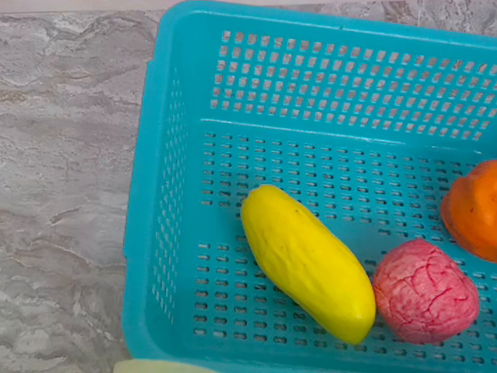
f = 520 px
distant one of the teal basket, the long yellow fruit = teal basket
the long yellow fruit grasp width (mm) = 52
